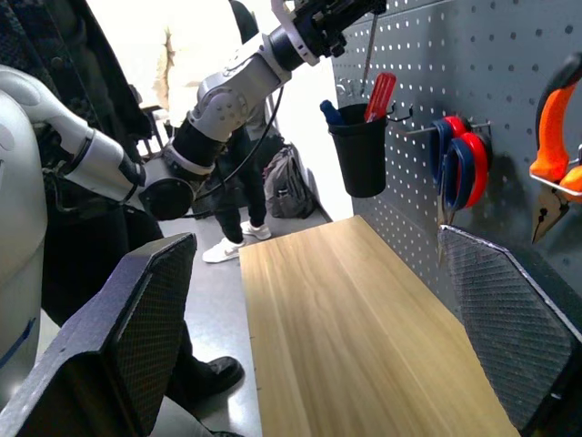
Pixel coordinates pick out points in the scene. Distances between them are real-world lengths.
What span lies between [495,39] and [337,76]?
45.4 centimetres

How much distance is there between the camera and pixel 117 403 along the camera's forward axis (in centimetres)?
6.3

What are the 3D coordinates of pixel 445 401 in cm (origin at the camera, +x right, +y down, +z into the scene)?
(17.1, 19.9, 38.7)

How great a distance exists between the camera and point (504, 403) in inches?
3.00

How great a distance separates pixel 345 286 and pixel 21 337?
442 millimetres

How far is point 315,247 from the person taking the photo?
73.8 cm

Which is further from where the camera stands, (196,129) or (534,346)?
(196,129)

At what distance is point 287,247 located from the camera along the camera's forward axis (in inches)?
29.99

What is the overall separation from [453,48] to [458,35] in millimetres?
14

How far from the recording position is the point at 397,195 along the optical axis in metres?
0.613

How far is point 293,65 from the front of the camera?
374 mm

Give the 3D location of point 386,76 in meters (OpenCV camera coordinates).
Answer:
(0.112, -0.158, 0.402)

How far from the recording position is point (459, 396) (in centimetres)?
39.0

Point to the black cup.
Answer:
(361, 147)

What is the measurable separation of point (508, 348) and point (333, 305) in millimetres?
507

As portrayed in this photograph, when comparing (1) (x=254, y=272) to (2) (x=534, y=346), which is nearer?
(2) (x=534, y=346)

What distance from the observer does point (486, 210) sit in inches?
15.00
